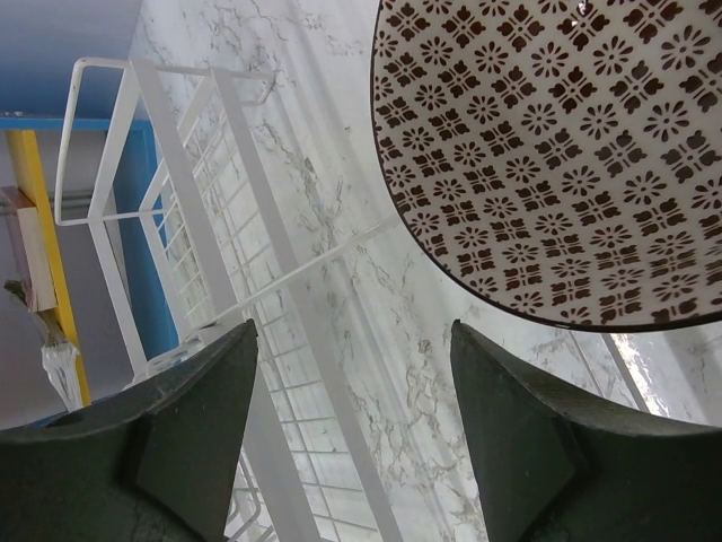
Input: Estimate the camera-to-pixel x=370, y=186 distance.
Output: 295 mm
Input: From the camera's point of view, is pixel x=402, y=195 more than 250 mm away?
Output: no
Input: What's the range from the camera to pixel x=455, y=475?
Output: 290 mm
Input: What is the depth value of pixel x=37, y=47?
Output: 539 mm
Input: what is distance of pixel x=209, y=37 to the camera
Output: 418 mm
